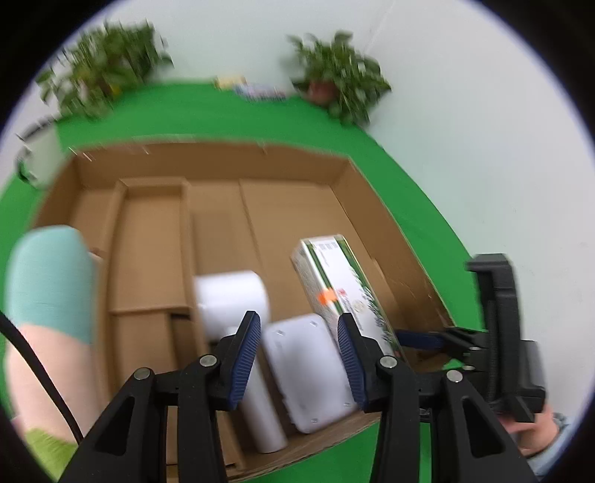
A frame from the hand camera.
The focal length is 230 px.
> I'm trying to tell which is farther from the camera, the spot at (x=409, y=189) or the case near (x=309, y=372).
the spot at (x=409, y=189)
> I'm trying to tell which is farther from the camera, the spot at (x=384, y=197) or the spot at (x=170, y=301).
the spot at (x=384, y=197)
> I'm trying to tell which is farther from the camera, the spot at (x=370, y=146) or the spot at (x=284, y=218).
the spot at (x=370, y=146)
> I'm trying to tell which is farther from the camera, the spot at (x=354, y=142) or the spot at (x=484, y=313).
the spot at (x=354, y=142)
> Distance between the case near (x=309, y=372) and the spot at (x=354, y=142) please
around 74.1 cm
